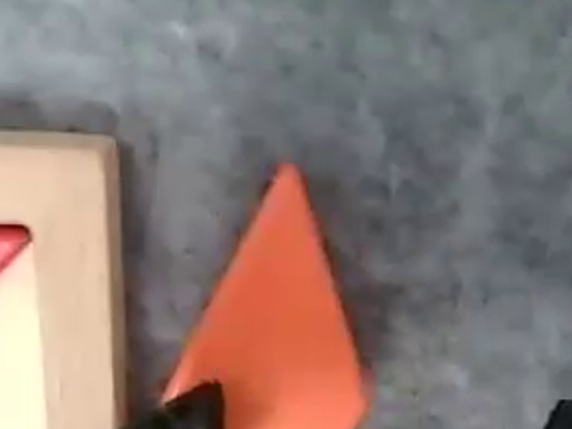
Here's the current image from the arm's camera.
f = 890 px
The camera sees the spot at pixel (50,6) at a depth of 10.9 cm.
The spot at pixel (278,329) is at a depth of 11.4 cm.
The depth of the spot at pixel (170,197) is 11.7 cm.
The distance from the camera to the spot at pixel (219,239) is 11.9 cm.
A string stretched from the spot at pixel (219,239) to the spot at pixel (50,6) would measure 3.6 cm.
In camera coordinates, the spot at pixel (138,345) has a depth of 12.5 cm.
The image puts the spot at pixel (360,248) at a depth of 12.0 cm.
Straight-line distance, the spot at pixel (360,248) to the spot at pixel (170,197): 2.6 cm.
